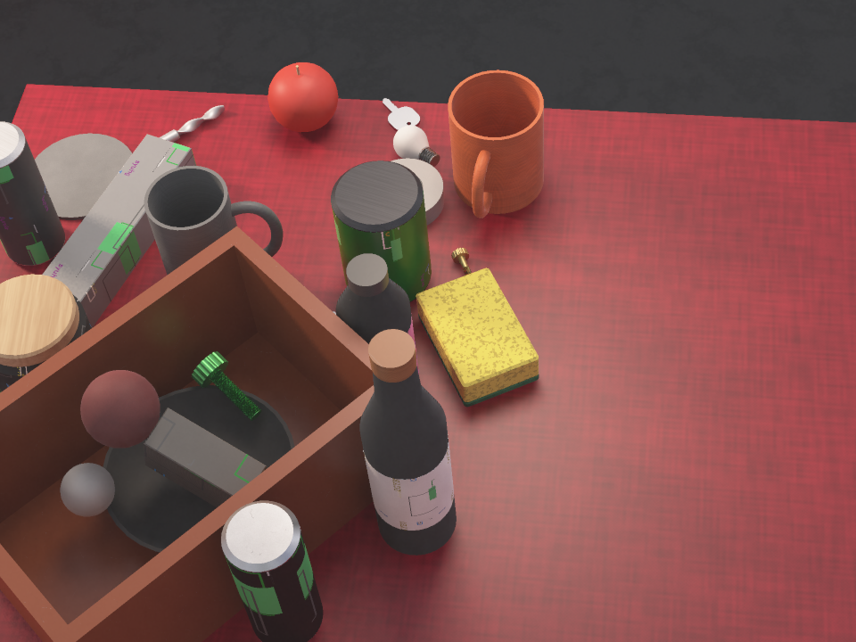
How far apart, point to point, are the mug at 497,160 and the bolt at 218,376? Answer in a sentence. A string stretched from the mug at 497,160 to the bolt at 218,376 would measure 11.6 inches.
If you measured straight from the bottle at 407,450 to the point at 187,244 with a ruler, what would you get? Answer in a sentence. The bottle at 407,450 and the point at 187,244 are 11.7 inches apart.
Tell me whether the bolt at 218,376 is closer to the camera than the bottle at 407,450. No
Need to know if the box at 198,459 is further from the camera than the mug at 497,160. No
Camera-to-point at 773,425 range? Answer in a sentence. The scene depth at the point at 773,425 is 46.2 inches.
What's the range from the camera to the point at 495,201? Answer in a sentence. The camera sees the point at 495,201 at a depth of 51.3 inches.
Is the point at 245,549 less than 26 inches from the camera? No
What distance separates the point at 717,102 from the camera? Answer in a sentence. The point at 717,102 lies at roughly 100.5 inches from the camera.
